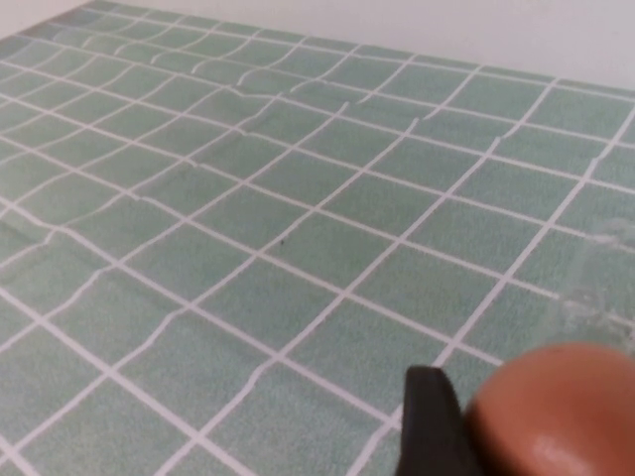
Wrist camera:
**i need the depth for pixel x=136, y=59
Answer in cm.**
Approximately 45.5 cm.

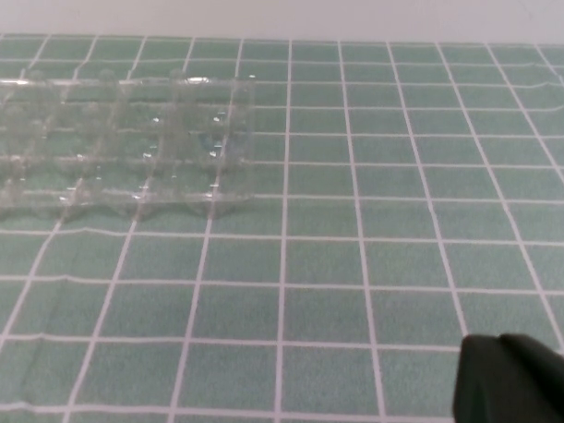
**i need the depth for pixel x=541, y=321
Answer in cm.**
Approximately 31.4 cm.

